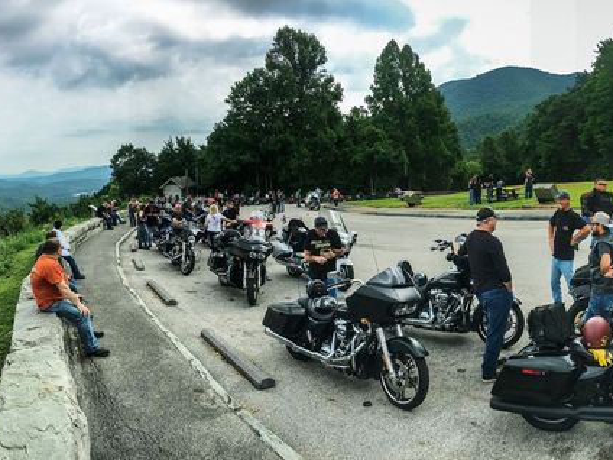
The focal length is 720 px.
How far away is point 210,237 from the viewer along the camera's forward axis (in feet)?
52.2

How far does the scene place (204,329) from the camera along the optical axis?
9255mm

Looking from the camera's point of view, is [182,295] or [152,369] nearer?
[152,369]

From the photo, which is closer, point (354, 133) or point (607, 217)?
point (607, 217)

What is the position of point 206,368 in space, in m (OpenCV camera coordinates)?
(-1.09, 1.45, 7.46)

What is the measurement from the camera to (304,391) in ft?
22.3

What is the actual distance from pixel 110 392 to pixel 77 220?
27.8 meters

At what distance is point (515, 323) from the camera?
823cm

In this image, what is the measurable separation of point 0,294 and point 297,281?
523 centimetres

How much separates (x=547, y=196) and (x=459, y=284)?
838 inches

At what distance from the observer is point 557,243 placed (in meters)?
9.39

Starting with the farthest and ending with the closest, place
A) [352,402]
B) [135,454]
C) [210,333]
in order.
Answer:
[210,333], [352,402], [135,454]

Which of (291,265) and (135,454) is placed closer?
(135,454)

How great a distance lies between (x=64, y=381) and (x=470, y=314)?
477 cm

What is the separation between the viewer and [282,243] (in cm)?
1383

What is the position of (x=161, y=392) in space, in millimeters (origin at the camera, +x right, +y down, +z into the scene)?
(-1384, 1522, 6583)

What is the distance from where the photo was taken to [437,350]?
26.5 feet

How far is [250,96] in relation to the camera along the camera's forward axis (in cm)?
5537

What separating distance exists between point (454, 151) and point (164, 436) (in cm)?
5750

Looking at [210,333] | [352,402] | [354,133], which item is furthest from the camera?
[354,133]

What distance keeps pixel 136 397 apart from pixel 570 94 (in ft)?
261

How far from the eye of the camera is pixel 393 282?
23.8 feet

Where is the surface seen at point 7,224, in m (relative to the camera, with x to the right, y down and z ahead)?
(-12.89, -0.21, 29.46)
